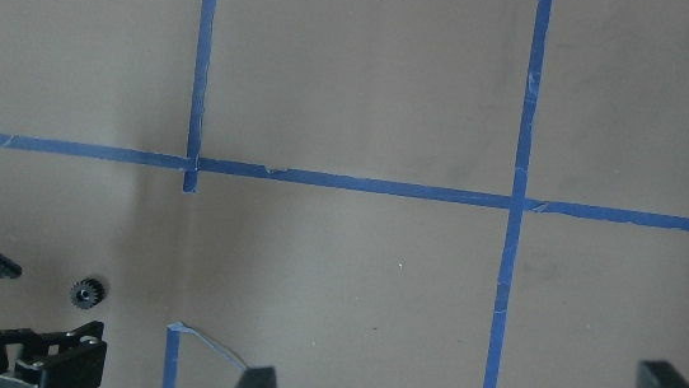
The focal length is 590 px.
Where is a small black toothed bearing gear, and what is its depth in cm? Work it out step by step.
Pixel: (85, 291)
Endpoints: (70, 293), (104, 293)
Size in pixels = 104 - 70 = 34 px
True size: about 2.4 cm
Distance from the camera = focal length * true size / size in pixels = 590 * 2.4 / 34 = 41.6 cm
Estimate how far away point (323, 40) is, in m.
0.43
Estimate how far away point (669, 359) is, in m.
0.46
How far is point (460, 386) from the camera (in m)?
0.46
